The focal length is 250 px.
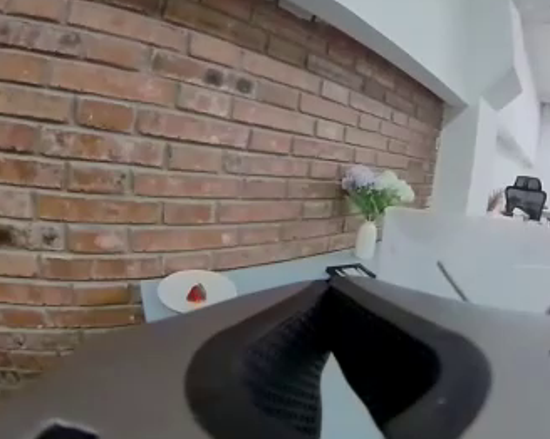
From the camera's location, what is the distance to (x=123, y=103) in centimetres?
41.0

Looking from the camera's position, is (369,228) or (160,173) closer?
(160,173)

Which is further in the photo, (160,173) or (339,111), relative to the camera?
(339,111)

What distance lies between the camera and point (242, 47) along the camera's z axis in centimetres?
47.4

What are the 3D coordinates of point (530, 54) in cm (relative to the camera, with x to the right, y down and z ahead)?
(341.2, -203.2, 182.2)

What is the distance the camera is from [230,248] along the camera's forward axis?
0.625 metres

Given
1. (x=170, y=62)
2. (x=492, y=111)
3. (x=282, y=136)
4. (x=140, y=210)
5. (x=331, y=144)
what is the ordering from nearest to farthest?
(x=170, y=62) < (x=140, y=210) < (x=282, y=136) < (x=331, y=144) < (x=492, y=111)

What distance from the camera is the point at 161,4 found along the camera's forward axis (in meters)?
0.365

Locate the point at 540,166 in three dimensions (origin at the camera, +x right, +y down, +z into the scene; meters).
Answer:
(4.505, -0.626, 2.848)

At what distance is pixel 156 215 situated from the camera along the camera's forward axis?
0.513 metres

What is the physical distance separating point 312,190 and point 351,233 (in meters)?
0.252

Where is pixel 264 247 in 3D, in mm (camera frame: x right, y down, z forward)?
(-29, 73, 674)

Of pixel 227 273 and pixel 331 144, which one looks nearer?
pixel 227 273

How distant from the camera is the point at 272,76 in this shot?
0.533 meters

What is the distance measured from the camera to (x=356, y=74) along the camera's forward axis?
0.657m

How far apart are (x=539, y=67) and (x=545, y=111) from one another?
111.6 cm

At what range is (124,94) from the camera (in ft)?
1.331

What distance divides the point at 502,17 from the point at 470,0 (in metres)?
0.200

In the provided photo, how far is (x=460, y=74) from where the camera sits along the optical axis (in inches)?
30.96

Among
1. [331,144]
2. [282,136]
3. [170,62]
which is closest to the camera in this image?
[170,62]

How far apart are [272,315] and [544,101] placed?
18.313ft

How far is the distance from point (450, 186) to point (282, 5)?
109.5 cm

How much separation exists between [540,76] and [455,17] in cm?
384.5
